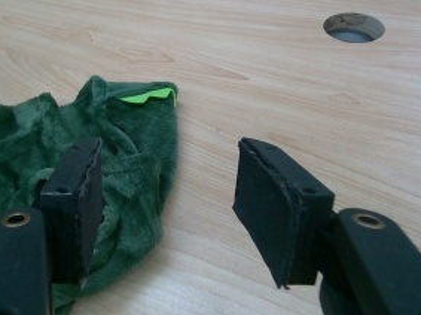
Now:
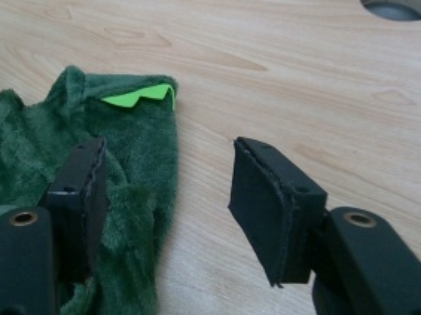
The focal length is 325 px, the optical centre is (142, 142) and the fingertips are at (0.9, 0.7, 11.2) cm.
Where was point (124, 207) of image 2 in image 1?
[138, 168]
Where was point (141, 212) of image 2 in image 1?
[151, 171]
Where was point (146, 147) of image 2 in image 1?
[154, 132]
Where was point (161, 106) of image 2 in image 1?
[165, 103]
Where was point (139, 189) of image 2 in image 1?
[148, 157]
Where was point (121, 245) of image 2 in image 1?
[136, 193]
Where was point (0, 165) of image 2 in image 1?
[42, 147]
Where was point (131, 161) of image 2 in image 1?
[142, 142]
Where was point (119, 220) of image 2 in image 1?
[135, 176]
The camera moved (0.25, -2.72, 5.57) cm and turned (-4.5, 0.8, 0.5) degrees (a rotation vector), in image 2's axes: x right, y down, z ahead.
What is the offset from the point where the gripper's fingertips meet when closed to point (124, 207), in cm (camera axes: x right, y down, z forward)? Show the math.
In image 1: (138, 168)
Lens distortion: small
Corrected for the turn = (138, 168) rotated by (4.5, -0.8, -0.5) degrees = (134, 142)
Disparity in y = 142 - 207 = -65 px
Pixels from centre = 142 - 142 = 0 px
Depth = (focal length * move down - pixels from centre * move ahead) / disparity = (325 * (-2.72) - 0 * 5.57) / (-65) = (-884 - 0) / (-65) = -884 / (-65) = 13.6 cm
Right of the camera = (x - centre x) * depth / focal length = (124 - 142) * 13.6 / 325 = -0.8 cm
Down from the camera = (y - centre y) * depth / focal length = (207 - 142) * 13.6 / 325 = 2.7 cm
From the fingertips = (right, down, depth) - fingertips = (-0.8, 2.7, 13.6) - (0.9, 0.7, 11.2) = (-1.7, 2.0, 2.4) cm
Between the fingers? no
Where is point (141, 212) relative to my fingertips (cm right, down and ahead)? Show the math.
In image 1: (151, 171)
Lens distortion: small
Corrected for the turn = (151, 171) rotated by (4.5, -0.8, -0.5) degrees = (147, 145)
Disparity in y = 145 - 212 = -67 px
Pixels from centre = 145 - 142 = 3 px
Depth = (focal length * move down - pixels from centre * move ahead) / disparity = (325 * (-2.72) - 3 * 5.57) / (-67) = (-884 - 16.71) / (-67) = -900.71 / (-67) = 13.4 cm
Right of the camera = (x - centre x) * depth / focal length = (141 - 142) * 13.4 / 325 = 0.0 cm
Down from the camera = (y - centre y) * depth / focal length = (212 - 142) * 13.4 / 325 = 2.9 cm
From the fingertips = (right, down, depth) - fingertips = (0.0, 2.9, 13.4) - (0.9, 0.7, 11.2) = (-0.9, 2.2, 2.2) cm
Between the fingers? no
